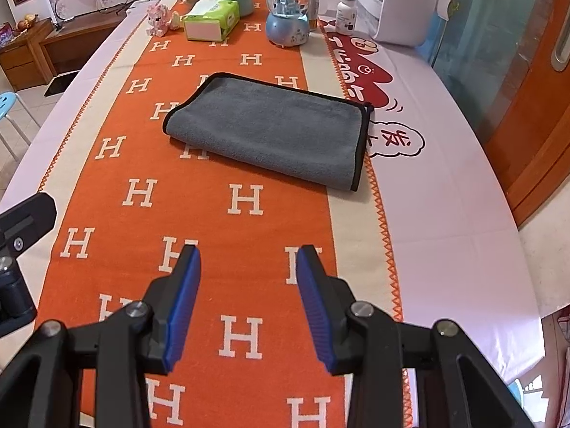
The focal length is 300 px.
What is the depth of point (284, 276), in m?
0.320
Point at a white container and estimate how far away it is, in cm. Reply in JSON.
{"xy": [347, 6], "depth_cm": 62.3}
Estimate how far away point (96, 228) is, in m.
0.366
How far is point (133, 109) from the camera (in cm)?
51.9
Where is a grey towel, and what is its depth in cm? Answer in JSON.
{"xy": [307, 136], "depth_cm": 43.8}
